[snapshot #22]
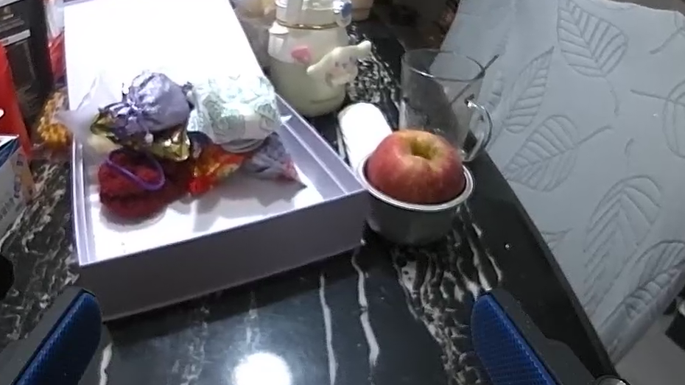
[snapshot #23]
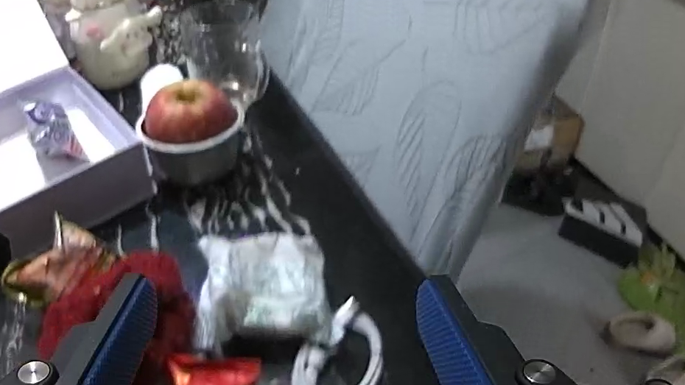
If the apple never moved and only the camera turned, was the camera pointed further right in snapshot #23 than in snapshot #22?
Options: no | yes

yes

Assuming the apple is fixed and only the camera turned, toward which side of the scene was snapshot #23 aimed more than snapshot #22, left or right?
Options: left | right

right

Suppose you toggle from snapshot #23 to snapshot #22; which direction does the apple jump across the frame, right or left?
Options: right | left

right

